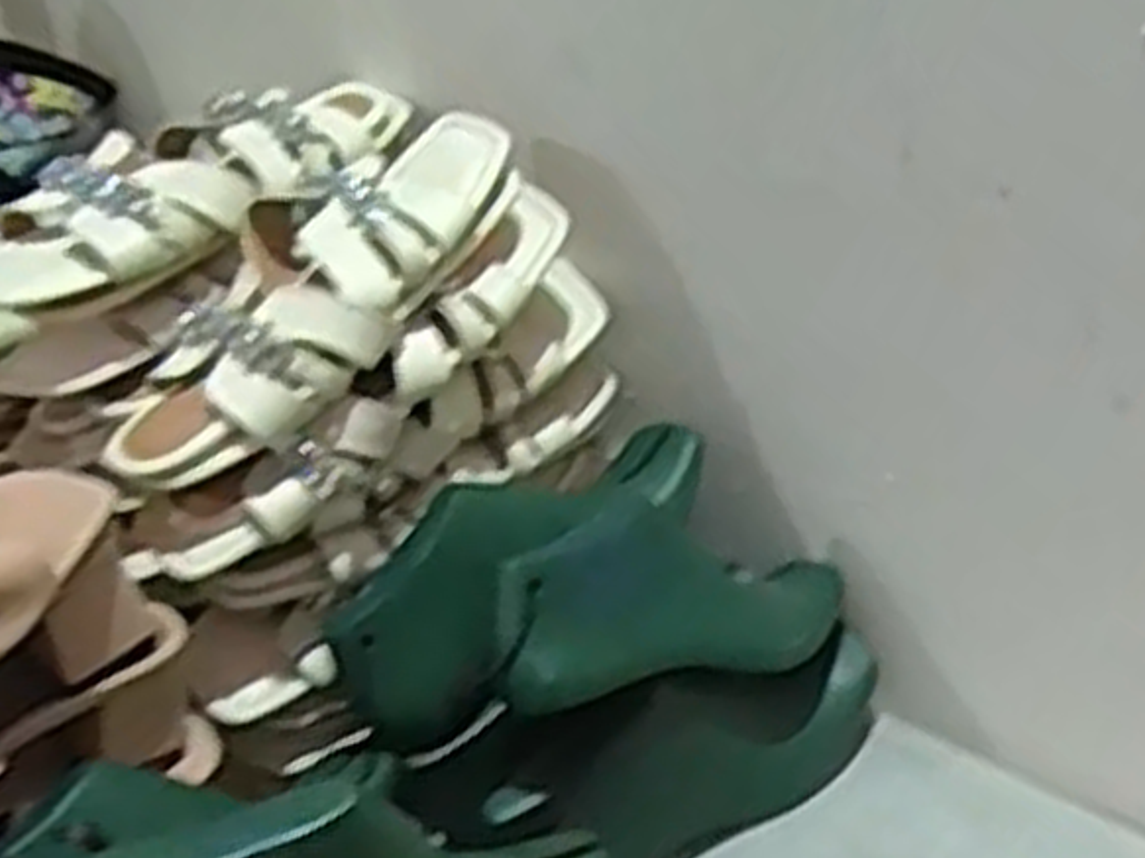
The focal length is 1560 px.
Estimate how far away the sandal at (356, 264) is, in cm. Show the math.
Opposite edges: (459, 111), (146, 488)
Real span ≈ 23.4 cm
Span in the image = √((459 − 146)² + (488 − 111)²) = 490 px
Distance = focal length × real span ÷ span in the image = 1560 × 23.4 ÷ 490 = 74.5 cm
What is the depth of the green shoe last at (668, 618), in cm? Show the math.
Opposite edges: (494, 633), (838, 570)
Real span ≈ 17.5 cm
Span in the image = √((838 − 494)² + (633 − 570)²) = 350 px
Distance = focal length × real span ÷ span in the image = 1560 × 17.5 ÷ 350 = 78.0 cm
